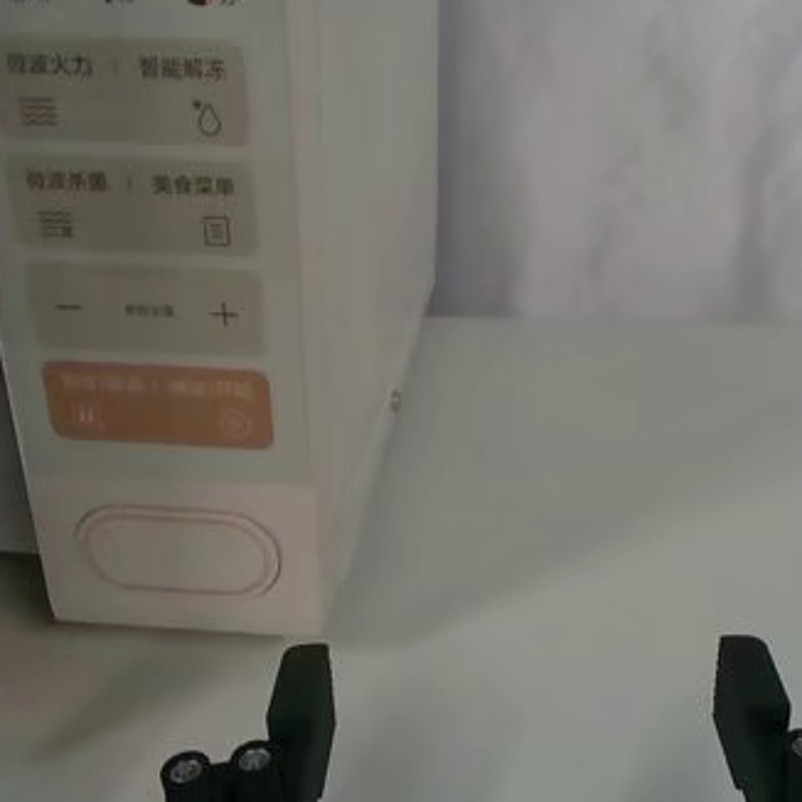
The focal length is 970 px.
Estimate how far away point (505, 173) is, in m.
0.573
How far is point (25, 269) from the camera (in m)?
0.233
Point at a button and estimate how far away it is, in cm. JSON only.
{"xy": [178, 554], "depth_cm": 26.7}
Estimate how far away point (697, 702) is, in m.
0.279
